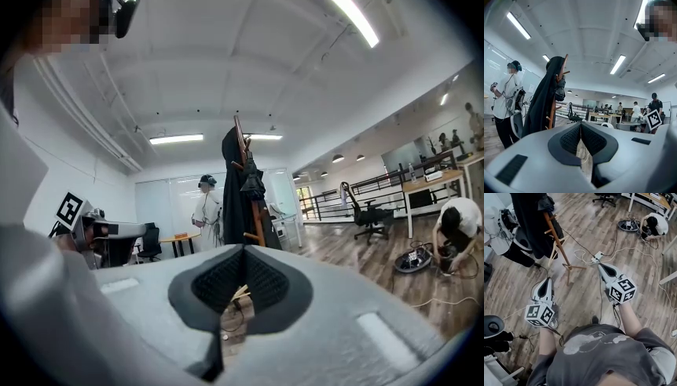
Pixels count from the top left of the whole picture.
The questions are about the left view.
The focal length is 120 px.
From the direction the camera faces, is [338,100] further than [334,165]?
No

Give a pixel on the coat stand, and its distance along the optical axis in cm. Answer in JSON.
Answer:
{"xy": [259, 217], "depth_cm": 62.5}

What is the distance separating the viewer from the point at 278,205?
415.7cm

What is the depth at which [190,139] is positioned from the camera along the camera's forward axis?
2500 mm

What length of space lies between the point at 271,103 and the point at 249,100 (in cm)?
71.2

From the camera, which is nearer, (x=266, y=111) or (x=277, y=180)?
(x=266, y=111)

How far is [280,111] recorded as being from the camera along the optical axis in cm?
318.7

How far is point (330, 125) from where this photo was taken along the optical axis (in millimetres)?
2725

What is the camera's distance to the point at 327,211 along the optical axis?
358.2cm

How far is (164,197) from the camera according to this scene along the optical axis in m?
3.151

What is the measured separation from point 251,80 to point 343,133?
276.5cm

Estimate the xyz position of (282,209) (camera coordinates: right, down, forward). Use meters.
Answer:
(1.492, 0.632, 4.181)

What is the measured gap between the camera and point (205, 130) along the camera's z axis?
3.340 metres

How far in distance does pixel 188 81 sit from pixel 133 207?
3657 millimetres

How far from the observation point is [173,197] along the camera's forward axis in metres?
3.238

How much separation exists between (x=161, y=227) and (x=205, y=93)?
3723mm

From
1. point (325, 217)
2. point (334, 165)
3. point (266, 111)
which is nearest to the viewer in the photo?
point (266, 111)

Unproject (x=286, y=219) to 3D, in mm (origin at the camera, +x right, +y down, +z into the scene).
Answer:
(948, 576, 2446)
